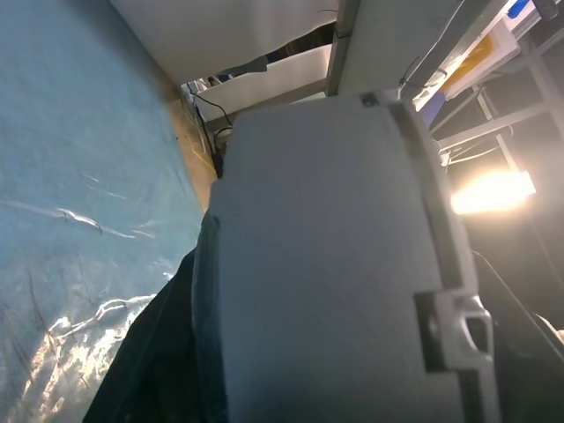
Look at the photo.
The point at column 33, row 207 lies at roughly 19 centimetres from the camera.
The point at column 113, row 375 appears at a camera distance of 6 centimetres.
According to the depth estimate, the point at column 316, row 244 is 6 centimetres from the camera.
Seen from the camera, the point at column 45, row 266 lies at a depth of 18 centimetres.
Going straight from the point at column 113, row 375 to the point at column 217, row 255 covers 3 centimetres.
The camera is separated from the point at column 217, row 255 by 6 centimetres.
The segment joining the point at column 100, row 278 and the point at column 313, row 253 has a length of 21 centimetres.
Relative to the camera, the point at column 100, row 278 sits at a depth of 22 centimetres.
